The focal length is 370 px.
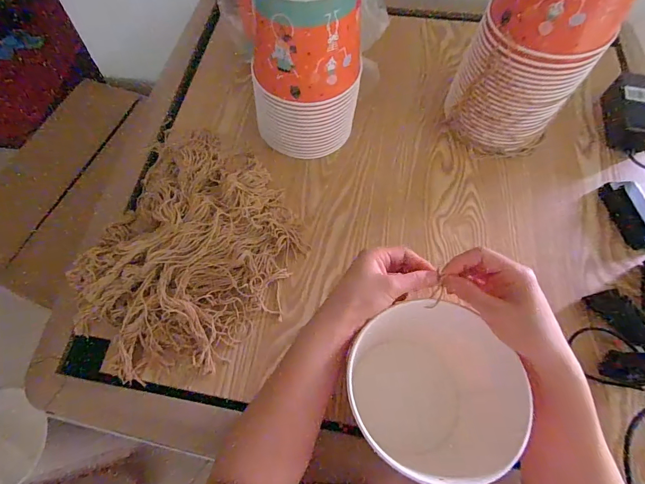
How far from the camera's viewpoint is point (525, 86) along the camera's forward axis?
541 millimetres

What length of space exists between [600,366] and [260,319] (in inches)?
17.31

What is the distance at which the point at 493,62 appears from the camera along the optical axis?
0.54 meters

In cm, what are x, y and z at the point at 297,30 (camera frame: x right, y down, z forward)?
(-3.2, -25.1, 44.2)

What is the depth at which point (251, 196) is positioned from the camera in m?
0.53

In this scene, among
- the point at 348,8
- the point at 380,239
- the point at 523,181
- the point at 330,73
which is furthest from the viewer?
the point at 523,181

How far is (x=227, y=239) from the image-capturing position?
0.50m

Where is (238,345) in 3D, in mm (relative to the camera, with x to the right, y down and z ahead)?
(-113, 138, 483)

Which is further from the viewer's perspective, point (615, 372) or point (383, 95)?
point (383, 95)

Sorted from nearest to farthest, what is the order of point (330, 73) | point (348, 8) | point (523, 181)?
1. point (348, 8)
2. point (330, 73)
3. point (523, 181)

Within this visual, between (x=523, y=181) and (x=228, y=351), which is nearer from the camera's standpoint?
(x=228, y=351)

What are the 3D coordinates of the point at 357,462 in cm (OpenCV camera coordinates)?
(3.9, 25.7, 43.9)

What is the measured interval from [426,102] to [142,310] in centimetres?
58.2

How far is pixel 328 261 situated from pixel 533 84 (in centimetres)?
36.7

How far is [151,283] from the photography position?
0.45 m

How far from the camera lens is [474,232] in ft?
1.90

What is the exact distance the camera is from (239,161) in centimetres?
59.8

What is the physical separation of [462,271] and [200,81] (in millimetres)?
571

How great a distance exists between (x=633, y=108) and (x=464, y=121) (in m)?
0.27

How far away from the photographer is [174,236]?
1.568 ft

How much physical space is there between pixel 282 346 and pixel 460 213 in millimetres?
336

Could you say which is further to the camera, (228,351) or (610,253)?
(610,253)

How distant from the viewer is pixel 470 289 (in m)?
0.38
